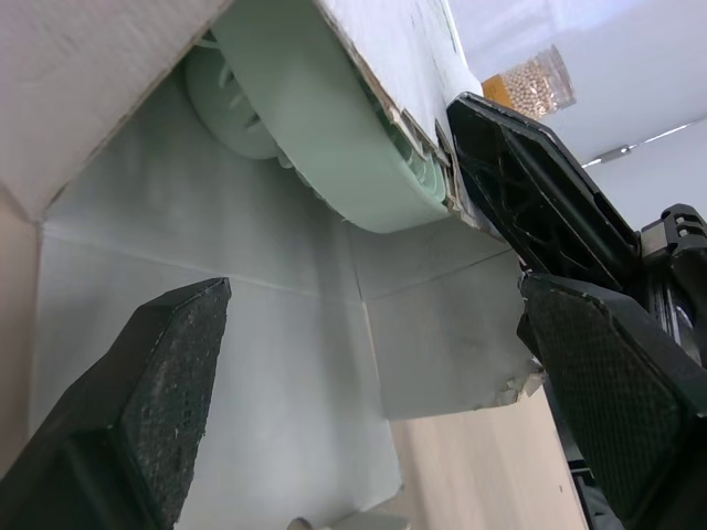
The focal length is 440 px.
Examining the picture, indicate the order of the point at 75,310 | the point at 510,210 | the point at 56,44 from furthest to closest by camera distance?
the point at 510,210, the point at 75,310, the point at 56,44

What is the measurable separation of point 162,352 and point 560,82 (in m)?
0.440

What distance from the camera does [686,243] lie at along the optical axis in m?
0.122

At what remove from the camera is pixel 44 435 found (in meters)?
0.057

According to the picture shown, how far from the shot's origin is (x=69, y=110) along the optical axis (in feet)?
0.250

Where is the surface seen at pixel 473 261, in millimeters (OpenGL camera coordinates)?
(48, 3, -176)

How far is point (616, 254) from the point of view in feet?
0.421

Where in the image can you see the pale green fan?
(322, 145)

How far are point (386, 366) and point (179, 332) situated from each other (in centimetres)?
13.9

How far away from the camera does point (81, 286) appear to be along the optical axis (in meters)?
0.097

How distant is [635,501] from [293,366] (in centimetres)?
10.3

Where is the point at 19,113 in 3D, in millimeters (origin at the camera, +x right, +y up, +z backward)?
(-59, 28, -77)

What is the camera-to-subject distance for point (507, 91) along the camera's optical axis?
397mm

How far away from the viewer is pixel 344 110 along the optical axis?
0.087 m

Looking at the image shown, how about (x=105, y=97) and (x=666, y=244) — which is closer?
(x=105, y=97)

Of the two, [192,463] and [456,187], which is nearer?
[192,463]

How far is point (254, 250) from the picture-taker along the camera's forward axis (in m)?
0.145

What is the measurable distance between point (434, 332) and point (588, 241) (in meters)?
0.076
